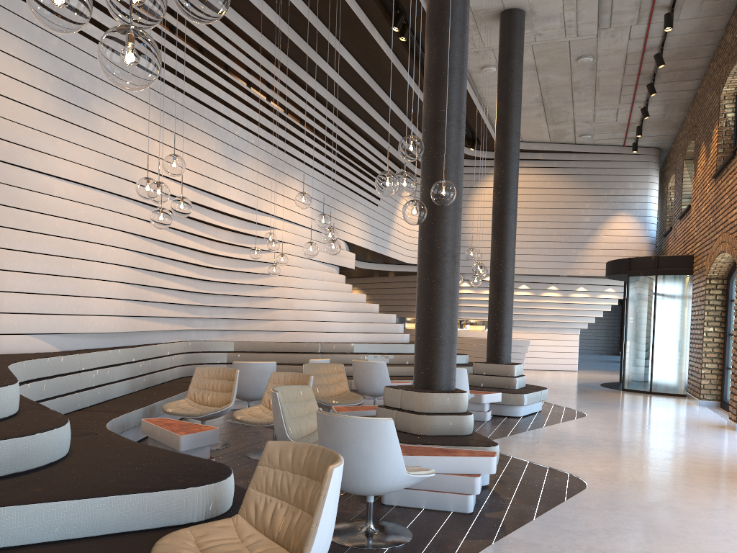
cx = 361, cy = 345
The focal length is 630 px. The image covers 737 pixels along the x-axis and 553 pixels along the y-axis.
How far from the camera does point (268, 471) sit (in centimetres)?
273

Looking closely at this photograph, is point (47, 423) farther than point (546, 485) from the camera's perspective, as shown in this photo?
No

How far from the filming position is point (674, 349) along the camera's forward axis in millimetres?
12521

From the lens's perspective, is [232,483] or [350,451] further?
[350,451]

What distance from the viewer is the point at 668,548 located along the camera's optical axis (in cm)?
376

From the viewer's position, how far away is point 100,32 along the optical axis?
20.5 feet

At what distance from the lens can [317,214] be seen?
37.3ft

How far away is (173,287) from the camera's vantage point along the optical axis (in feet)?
26.6

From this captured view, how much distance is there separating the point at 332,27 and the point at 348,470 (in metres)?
8.32

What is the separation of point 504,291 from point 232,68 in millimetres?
5013

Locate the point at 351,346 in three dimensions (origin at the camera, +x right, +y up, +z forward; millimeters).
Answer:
(-162, -26, 10788)

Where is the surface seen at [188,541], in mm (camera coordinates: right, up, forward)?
(-693, -787, 2542)

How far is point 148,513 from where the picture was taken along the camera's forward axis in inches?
105

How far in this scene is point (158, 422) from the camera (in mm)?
5453

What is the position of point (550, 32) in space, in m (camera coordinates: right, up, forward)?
(3.04, 5.02, 10.19)

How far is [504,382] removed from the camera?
939 centimetres

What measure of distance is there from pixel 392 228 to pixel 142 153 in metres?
9.45

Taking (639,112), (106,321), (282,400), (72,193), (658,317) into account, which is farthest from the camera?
(639,112)

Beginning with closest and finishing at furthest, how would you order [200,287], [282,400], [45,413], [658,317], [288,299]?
[45,413] < [282,400] < [200,287] < [288,299] < [658,317]

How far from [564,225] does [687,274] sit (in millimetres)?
5218

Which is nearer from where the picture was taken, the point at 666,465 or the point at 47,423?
the point at 47,423

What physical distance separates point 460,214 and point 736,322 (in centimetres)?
529

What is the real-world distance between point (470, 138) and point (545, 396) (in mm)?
9155
